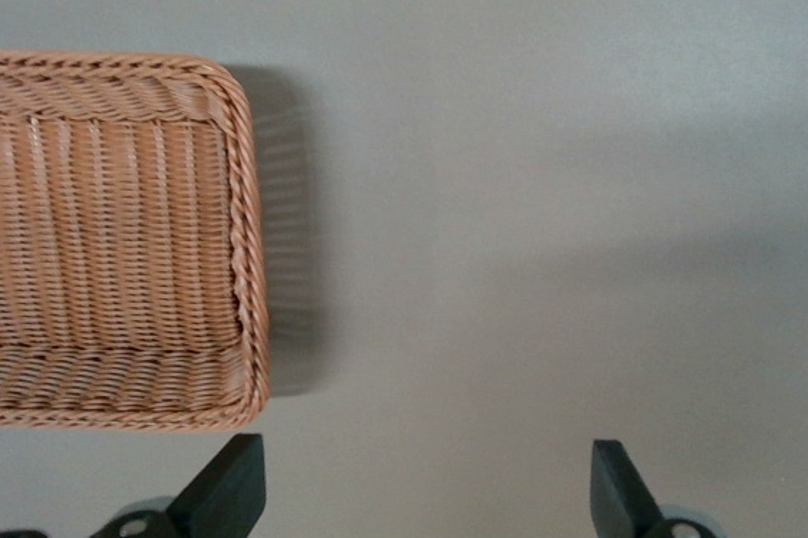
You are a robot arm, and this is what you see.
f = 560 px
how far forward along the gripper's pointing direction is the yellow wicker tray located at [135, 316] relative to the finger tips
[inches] About 10.1 inches along the axis.
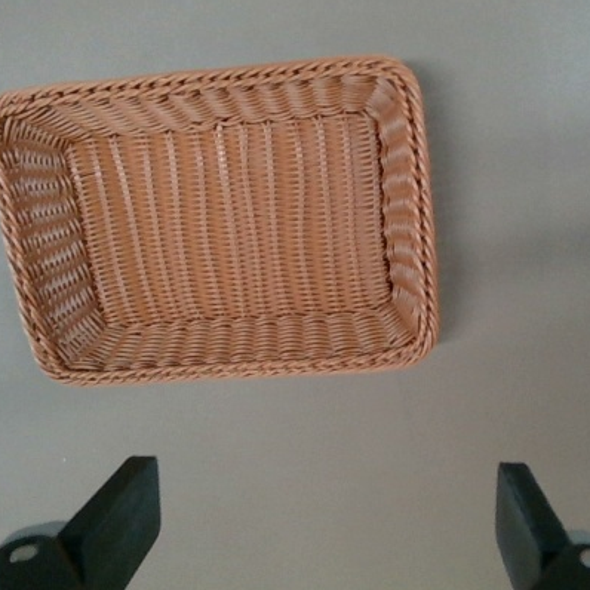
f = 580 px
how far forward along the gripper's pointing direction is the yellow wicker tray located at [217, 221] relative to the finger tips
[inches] About 13.9 inches along the axis.
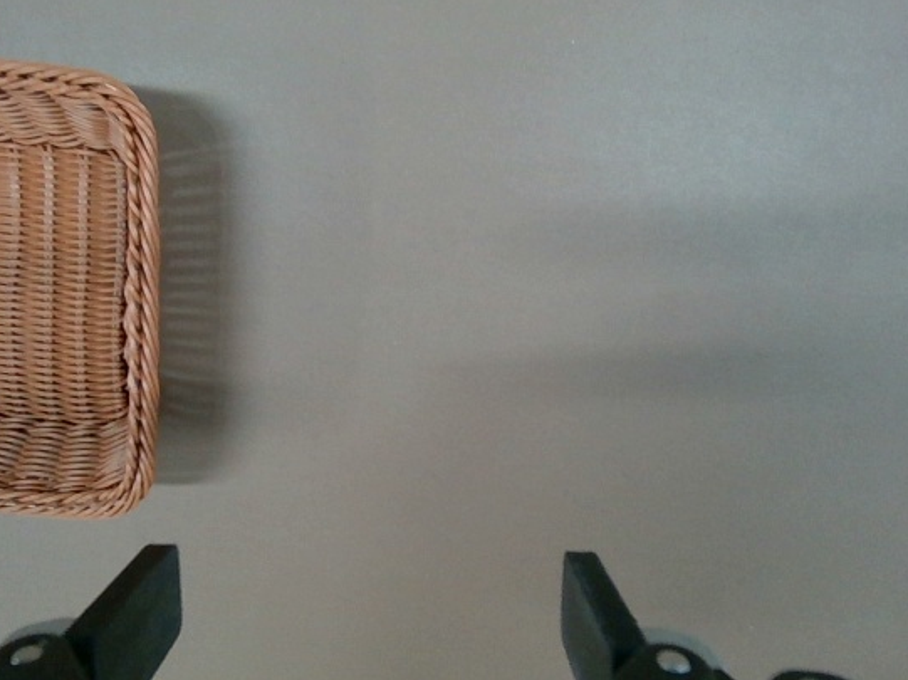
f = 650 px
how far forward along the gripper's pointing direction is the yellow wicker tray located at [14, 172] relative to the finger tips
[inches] About 9.2 inches along the axis.
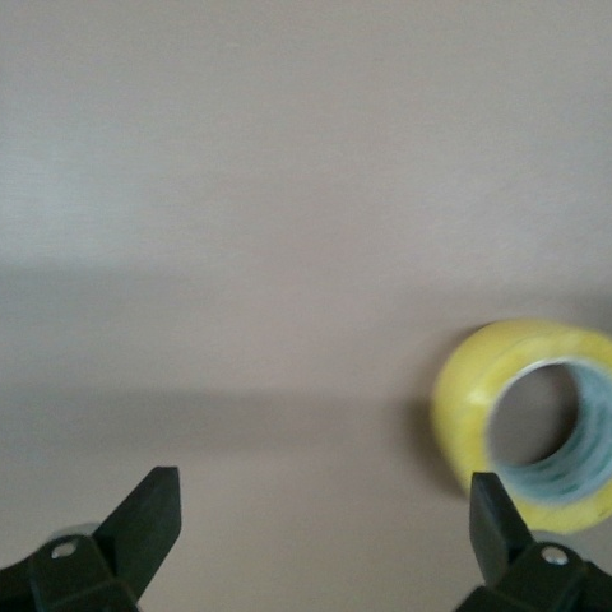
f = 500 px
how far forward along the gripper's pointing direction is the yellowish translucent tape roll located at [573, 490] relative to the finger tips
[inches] About 3.7 inches along the axis.
